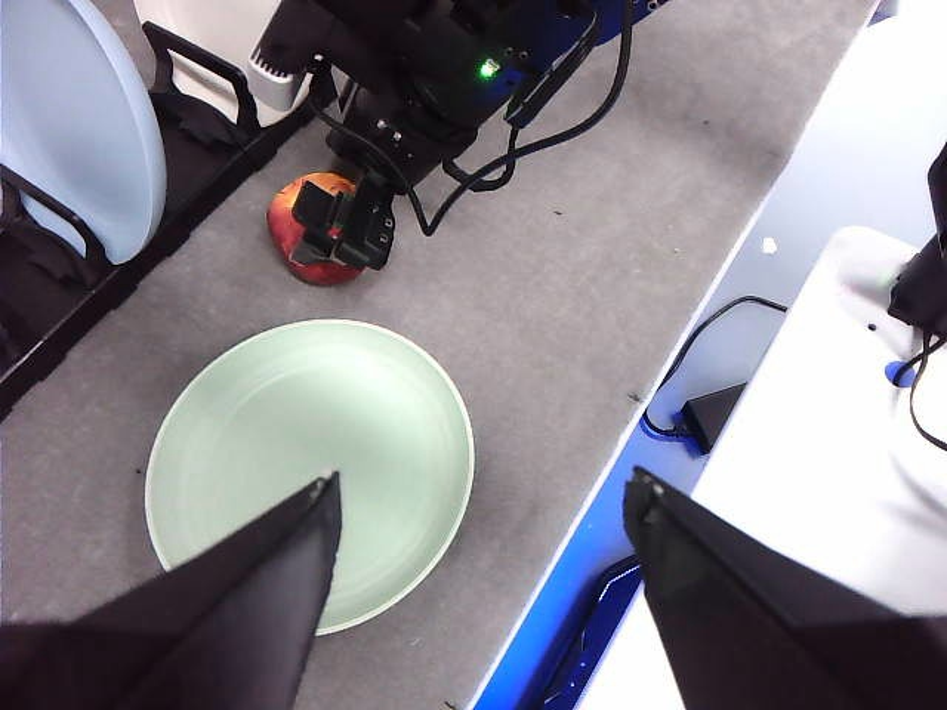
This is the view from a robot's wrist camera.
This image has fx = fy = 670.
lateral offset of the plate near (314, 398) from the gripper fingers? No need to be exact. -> Left by 11 cm.
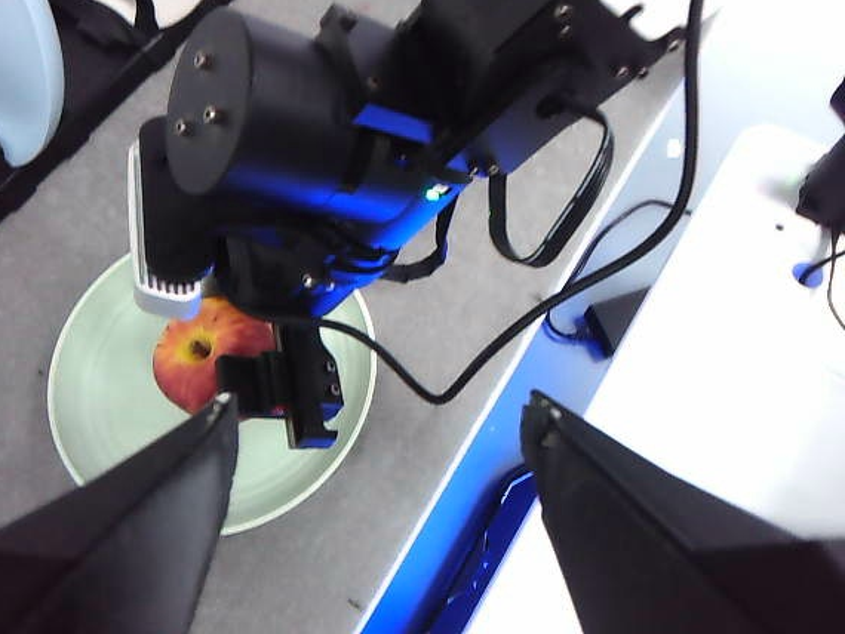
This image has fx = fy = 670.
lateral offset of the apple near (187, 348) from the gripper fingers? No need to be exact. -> Left by 9 cm.
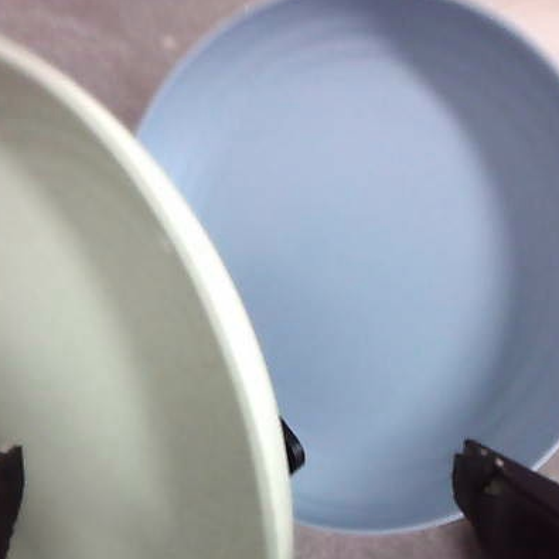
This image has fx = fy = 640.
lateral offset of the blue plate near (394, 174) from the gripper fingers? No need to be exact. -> Right by 6 cm.
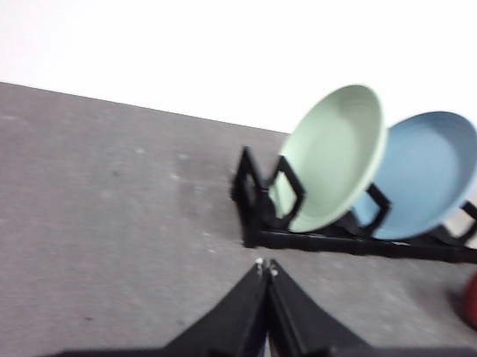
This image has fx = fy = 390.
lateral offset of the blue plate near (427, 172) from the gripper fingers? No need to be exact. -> Right by 21 cm.
